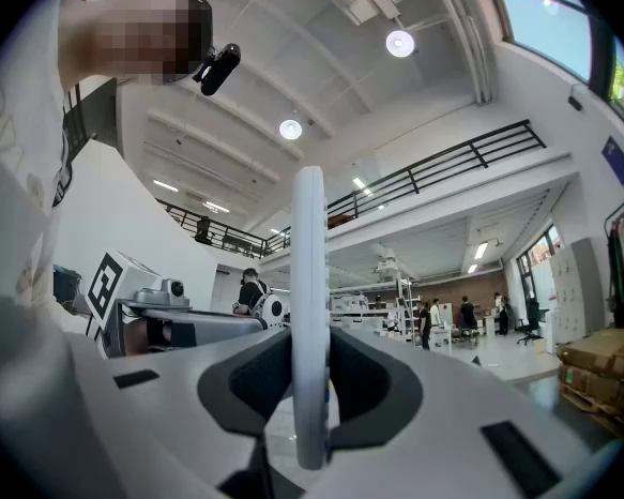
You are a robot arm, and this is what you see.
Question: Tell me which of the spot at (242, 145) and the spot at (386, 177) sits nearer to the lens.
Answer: The spot at (386, 177)

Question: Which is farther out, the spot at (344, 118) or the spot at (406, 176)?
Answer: The spot at (344, 118)

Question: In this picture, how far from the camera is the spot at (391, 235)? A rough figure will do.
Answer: 2.6 m

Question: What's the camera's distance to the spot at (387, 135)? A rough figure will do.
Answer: 3.2 m

